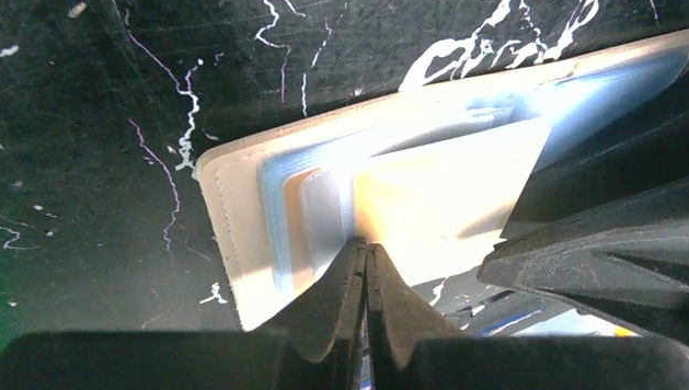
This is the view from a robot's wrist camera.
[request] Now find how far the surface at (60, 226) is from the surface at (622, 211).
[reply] 14.3 cm
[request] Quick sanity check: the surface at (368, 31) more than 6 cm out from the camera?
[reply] yes
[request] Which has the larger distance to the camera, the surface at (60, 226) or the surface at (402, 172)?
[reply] the surface at (402, 172)
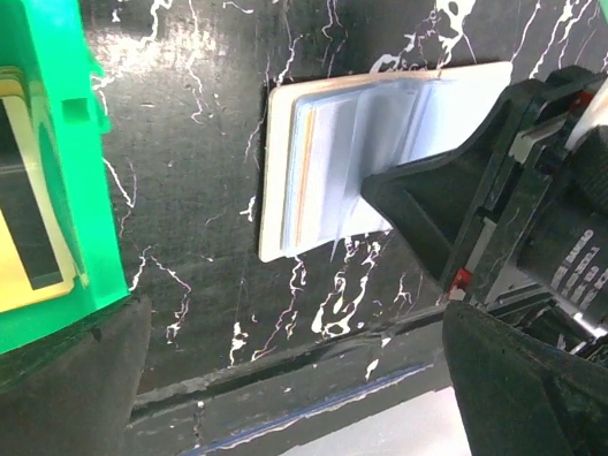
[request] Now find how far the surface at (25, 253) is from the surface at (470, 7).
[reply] 24.4 cm
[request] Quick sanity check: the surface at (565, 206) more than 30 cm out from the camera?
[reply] no
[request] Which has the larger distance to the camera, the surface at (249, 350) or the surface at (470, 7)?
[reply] the surface at (249, 350)
